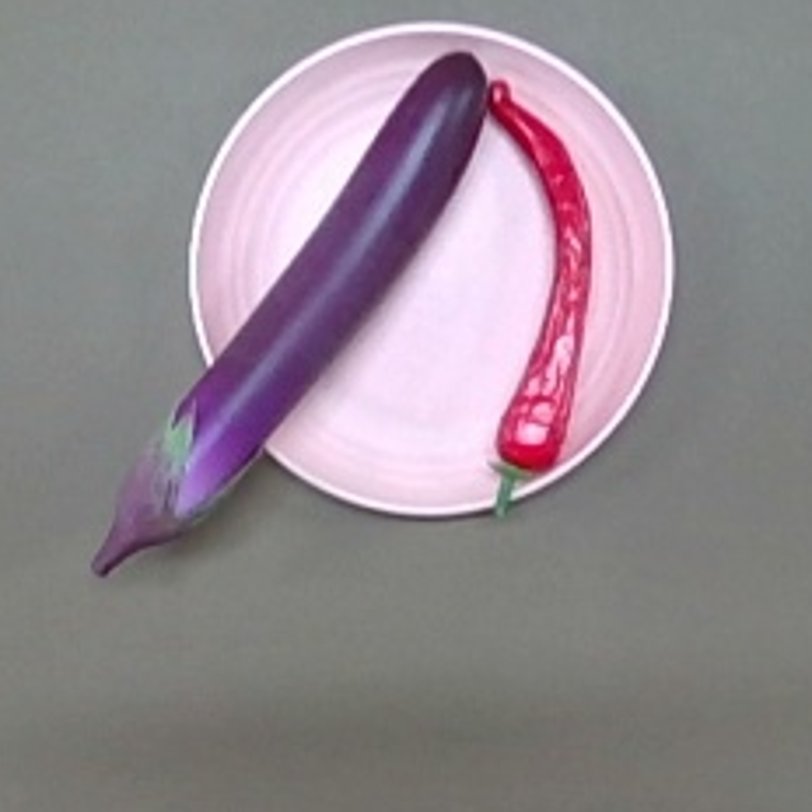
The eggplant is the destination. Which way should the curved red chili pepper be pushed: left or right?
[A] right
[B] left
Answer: B
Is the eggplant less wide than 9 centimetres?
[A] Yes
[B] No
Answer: A
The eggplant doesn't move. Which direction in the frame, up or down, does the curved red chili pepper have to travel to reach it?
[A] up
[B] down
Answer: A
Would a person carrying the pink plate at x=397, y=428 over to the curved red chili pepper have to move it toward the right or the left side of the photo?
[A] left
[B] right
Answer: B
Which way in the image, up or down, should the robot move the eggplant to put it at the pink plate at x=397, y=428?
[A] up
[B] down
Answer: B
